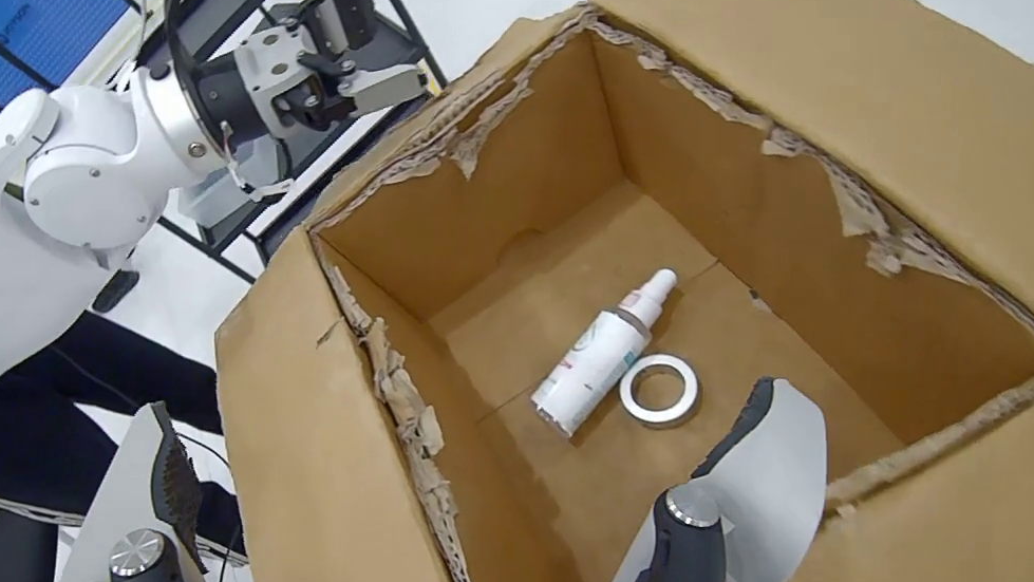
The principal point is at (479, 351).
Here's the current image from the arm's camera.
Where in 3D space is the bottle, relative to the camera? Use the camera axes x right, y down, z forward and give the answer in inches. Answer: (4.0, -0.2, 13.6)
